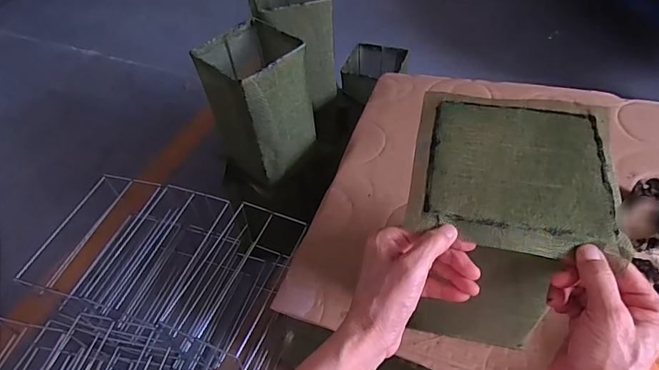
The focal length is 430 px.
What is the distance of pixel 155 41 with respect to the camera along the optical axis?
64.05 inches

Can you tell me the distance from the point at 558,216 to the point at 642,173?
1.427 ft

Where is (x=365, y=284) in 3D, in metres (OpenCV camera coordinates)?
(0.028, 0.076, 0.327)

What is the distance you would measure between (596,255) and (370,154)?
0.445m

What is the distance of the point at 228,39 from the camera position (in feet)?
2.436

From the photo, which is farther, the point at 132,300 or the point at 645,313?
the point at 132,300

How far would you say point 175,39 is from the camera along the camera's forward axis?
169.1 cm

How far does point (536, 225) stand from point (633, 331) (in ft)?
0.298

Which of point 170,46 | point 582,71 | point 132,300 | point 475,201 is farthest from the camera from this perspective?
point 170,46

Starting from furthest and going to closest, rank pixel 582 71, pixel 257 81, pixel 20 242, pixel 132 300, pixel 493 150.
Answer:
pixel 582 71 > pixel 20 242 > pixel 132 300 > pixel 257 81 > pixel 493 150

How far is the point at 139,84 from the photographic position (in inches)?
62.47

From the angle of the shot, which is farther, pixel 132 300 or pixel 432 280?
pixel 132 300

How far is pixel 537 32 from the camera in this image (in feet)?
5.220

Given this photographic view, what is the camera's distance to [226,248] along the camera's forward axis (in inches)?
31.38

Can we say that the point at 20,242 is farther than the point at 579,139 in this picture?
Yes

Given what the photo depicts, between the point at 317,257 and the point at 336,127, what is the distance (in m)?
0.518

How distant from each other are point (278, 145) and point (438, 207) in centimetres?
46.2

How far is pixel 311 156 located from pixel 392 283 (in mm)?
774

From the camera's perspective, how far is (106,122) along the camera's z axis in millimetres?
1529

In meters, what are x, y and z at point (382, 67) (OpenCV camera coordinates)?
(0.140, -0.309, 1.128)

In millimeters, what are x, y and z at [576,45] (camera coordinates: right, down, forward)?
(854, -484, 1506)

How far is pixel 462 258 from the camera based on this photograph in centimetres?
34.4

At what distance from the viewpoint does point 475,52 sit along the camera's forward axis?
1630 millimetres
